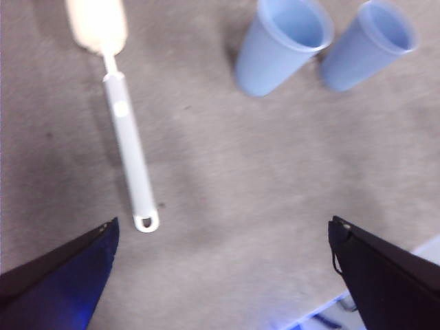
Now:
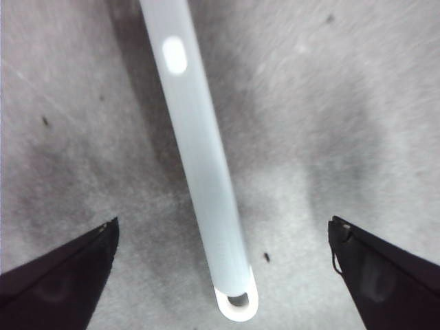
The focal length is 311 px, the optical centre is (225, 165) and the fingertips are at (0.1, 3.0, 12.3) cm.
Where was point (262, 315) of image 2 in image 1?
[160, 234]
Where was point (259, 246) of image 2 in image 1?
[159, 199]
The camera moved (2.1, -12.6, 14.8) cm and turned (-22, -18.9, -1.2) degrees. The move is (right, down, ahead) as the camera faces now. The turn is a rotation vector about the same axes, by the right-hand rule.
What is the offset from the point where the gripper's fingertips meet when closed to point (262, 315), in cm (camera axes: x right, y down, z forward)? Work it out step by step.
Match in image 1: (160, 234)
Lens distortion: small
Without the rotation = (160, 234) rotated by (22, 18.9, 1.2) degrees = (265, 112)
Disparity in y = 112 - 315 = -203 px
Pixels from centre = 112 - 165 = -53 px
Depth = (focal length * move down - pixels from centre * move ahead) / disparity = (311 * (-12.6) - (-53) * 14.8) / (-203) = (-3918.6 - (-784.4)) / (-203) = -3134.2 / (-203) = 15.4 cm
Right of the camera = (x - centre x) * depth / focal length = (262 - 225) * 15.4 / 311 = 1.8 cm
Down from the camera = (y - centre y) * depth / focal length = (315 - 165) * 15.4 / 311 = 7.4 cm
Offset = (right, down, depth) - fingertips = (1.8, 7.4, 15.4) - (0.1, 3.0, 12.3) = (1.7, 4.4, 3.1) cm
Between the fingers? no
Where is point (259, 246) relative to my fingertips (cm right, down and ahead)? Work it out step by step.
Match in image 1: (159, 199)
Lens distortion: small
Without the rotation = (159, 199) rotated by (22, 18.9, 1.2) degrees = (264, 76)
Disparity in y = 76 - 246 = -170 px
Pixels from centre = 76 - 165 = -89 px
Depth = (focal length * move down - pixels from centre * move ahead) / disparity = (311 * (-12.6) - (-89) * 14.8) / (-170) = (-3918.6 - (-1317.2)) / (-170) = -2601.4 / (-170) = 15.3 cm
Right of the camera = (x - centre x) * depth / focal length = (259 - 225) * 15.3 / 311 = 1.7 cm
Down from the camera = (y - centre y) * depth / focal length = (246 - 165) * 15.3 / 311 = 4.0 cm
Offset = (right, down, depth) - fingertips = (1.7, 4.0, 15.3) - (0.1, 3.0, 12.3) = (1.6, 1.0, 3.0) cm
Between the fingers? no
